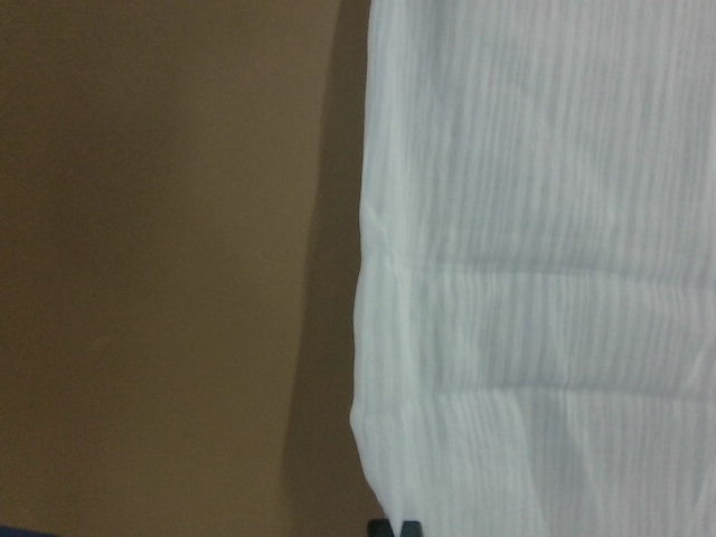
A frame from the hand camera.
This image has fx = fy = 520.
depth at the surface at (75,235) (centimetres) = 18.8
range to the surface at (536,215) (centimetres) = 18.8
lens-to-surface at (430,463) distance (centimetres) = 18.6
